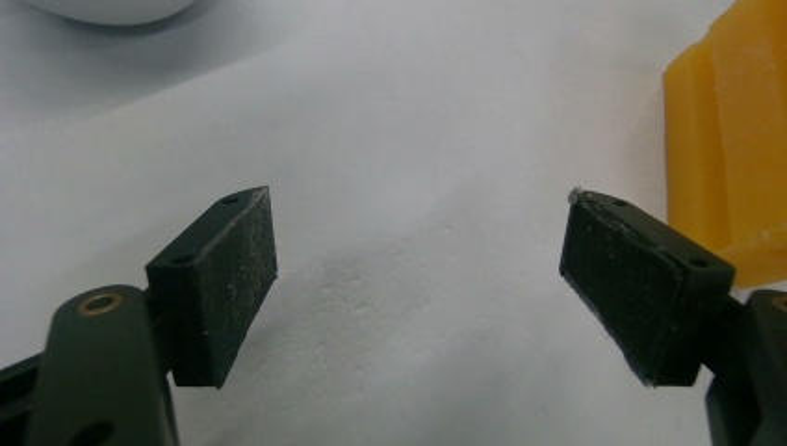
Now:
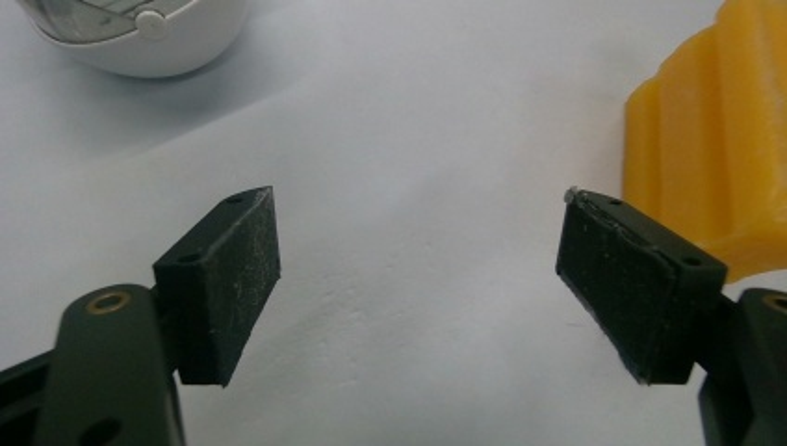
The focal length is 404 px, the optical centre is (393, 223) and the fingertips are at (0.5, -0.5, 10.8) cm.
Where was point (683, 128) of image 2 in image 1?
[751, 91]
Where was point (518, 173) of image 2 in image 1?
[548, 148]
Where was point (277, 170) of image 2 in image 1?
[268, 140]
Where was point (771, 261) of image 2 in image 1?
out of view
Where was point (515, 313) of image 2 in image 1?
[552, 310]
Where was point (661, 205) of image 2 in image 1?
[723, 188]
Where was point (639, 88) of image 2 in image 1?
[681, 55]
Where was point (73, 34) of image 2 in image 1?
out of view
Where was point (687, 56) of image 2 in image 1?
[749, 9]
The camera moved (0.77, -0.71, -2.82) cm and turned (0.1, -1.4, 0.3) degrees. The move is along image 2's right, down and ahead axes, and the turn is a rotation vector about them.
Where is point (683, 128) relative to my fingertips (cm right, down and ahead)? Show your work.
In image 1: (751, 91)
Lens distortion: small
With the camera's turn undone = (751, 91) rotated by (-0.1, 1.4, -0.3) degrees = (768, 87)
Shift in x = 768 - 683 = 85 px
Pixels from centre = 768 - 393 = 375 px
Depth = (focal length * move right - pixels from centre * move ahead) / shift = (404 * 0.77 - 375 * (-2.82)) / 85 = (311.08 - (-1057.5)) / 85 = 1368.58 / 85 = 16.1 cm
Right of the camera = (x - centre x) * depth / focal length = (683 - 393) * 16.1 / 404 = 11.6 cm
Down from the camera = (y - centre y) * depth / focal length = (128 - 223) * 16.1 / 404 = -3.8 cm
From the fingertips = (right, down, depth) - fingertips = (11.6, -3.8, 16.1) - (0.5, -0.5, 10.8) = (11.1, -3.3, 5.3) cm
Between the fingers? no
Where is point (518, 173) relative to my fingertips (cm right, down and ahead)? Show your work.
In image 1: (548, 148)
Lens distortion: small
With the camera's turn undone = (548, 148) rotated by (-0.1, 1.4, -0.3) degrees = (559, 147)
Shift in x = 559 - 518 = 41 px
Pixels from centre = 559 - 393 = 166 px
Depth = (focal length * move right - pixels from centre * move ahead) / shift = (404 * 0.77 - 166 * (-2.82)) / 41 = (311.08 - (-468.12)) / 41 = 779.2 / 41 = 19.0 cm
Right of the camera = (x - centre x) * depth / focal length = (518 - 393) * 19.0 / 404 = 5.9 cm
Down from the camera = (y - centre y) * depth / focal length = (173 - 223) * 19.0 / 404 = -2.4 cm
From the fingertips = (right, down, depth) - fingertips = (5.9, -2.4, 19.0) - (0.5, -0.5, 10.8) = (5.4, -1.9, 8.2) cm
Between the fingers? no
